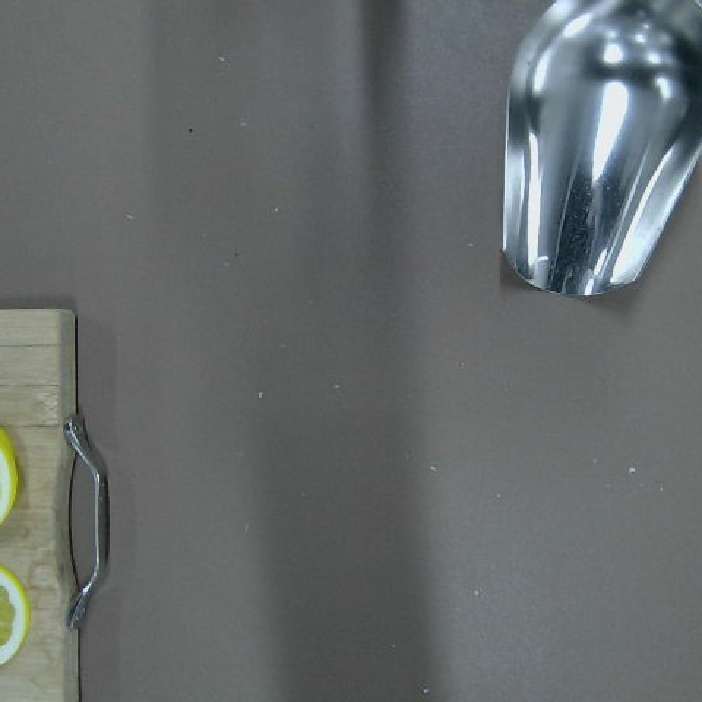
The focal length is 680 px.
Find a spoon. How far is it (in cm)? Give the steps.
Position in the image: (614, 81)
Opposite edges: (506, 142), (700, 150)
Size in the image = sqrt((700 - 506)^2 + (150 - 142)^2) = 194 px
Real size ≈ 9.2 cm
Depth = focal length * real size / size in the image = 680 * 9.2 / 194 = 32.2 cm
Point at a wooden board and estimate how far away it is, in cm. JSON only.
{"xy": [0, 364], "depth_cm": 37.5}
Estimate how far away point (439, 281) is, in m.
0.365
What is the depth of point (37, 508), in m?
0.371
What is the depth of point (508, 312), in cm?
36.1
